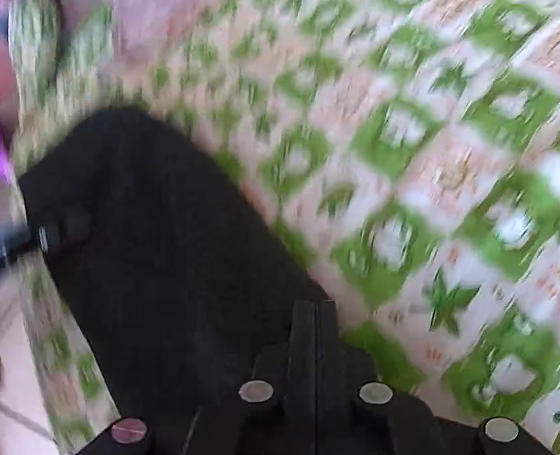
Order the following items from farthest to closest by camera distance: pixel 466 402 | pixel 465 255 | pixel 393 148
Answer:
pixel 393 148 → pixel 465 255 → pixel 466 402

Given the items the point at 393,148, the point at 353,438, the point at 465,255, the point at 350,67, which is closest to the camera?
the point at 353,438

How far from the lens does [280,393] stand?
0.09m

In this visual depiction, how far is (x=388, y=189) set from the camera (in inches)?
8.07

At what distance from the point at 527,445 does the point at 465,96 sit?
191 millimetres

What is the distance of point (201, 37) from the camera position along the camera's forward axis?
35.6 cm

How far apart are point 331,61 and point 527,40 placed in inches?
5.21

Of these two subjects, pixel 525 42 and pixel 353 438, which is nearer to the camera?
pixel 353 438

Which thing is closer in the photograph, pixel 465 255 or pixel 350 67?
pixel 465 255

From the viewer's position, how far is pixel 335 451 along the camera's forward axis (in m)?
0.07

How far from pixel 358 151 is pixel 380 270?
2.82 inches

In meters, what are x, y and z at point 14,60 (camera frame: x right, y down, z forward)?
(-0.415, -0.247, 0.487)

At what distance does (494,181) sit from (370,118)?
84mm

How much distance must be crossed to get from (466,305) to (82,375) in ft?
0.84

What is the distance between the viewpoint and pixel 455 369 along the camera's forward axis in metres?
0.15

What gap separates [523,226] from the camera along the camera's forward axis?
0.16 metres

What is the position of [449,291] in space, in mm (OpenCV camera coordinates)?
(76, 30, 170)

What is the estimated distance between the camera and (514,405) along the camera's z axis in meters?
0.13

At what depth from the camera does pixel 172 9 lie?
37.8 cm

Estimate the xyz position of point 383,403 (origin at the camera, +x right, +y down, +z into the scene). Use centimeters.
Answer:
(2.1, 3.7, 7.8)

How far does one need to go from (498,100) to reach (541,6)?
0.269 feet

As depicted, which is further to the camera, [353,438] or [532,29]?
[532,29]

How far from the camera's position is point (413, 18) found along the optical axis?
0.24 metres
